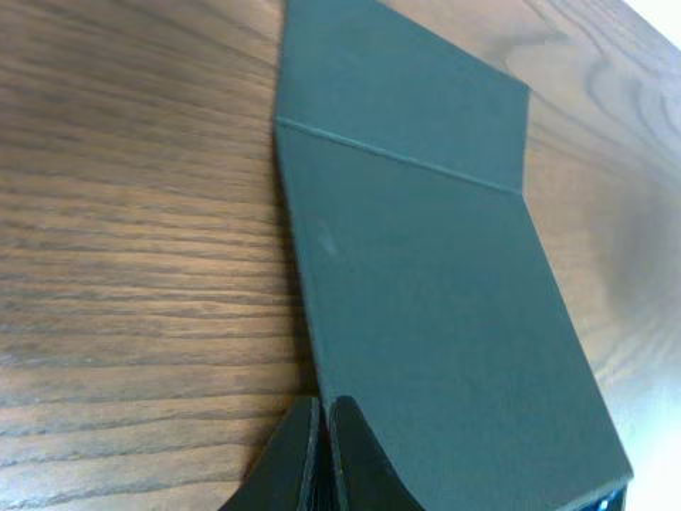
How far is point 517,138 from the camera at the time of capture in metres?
0.32

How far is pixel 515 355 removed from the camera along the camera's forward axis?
23.4 centimetres

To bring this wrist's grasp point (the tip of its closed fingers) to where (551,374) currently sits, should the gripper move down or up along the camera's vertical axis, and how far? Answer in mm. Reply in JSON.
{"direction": "down", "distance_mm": 28}

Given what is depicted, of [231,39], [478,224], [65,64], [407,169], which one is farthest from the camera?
[478,224]

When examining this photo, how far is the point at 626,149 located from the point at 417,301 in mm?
354

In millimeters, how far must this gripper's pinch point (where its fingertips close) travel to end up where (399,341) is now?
100

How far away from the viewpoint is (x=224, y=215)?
19.0 cm

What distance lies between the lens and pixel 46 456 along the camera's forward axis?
0.15m

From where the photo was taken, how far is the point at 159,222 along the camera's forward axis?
17.3cm

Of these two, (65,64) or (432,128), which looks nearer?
(65,64)

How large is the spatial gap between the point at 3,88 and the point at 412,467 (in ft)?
0.62

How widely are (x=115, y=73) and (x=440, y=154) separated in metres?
0.17

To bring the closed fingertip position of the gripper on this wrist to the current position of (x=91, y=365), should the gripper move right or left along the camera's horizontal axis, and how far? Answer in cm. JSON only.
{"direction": "left", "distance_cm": 8.3}

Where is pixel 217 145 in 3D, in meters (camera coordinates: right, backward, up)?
(-0.051, -0.187, 0.045)

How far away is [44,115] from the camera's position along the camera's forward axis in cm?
14.8

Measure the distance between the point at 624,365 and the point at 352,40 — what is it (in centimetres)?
41.3

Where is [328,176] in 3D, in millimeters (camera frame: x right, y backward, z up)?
(-6, -207, 35)

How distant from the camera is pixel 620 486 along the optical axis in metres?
0.24

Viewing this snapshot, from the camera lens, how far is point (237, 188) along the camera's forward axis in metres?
0.19

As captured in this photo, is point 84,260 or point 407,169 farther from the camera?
point 407,169

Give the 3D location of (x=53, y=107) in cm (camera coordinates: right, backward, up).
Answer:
(-9.7, -15.0, 5.0)

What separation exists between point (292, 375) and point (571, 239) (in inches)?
10.80

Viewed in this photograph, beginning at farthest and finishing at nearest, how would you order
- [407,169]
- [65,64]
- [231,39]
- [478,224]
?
[478,224] > [407,169] > [231,39] > [65,64]

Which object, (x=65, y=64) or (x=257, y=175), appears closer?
(x=65, y=64)

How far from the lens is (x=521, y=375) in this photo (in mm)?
229

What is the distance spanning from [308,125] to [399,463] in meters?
0.15

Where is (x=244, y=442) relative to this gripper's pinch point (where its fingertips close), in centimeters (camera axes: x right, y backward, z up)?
(-3.7, -10.3, -4.7)
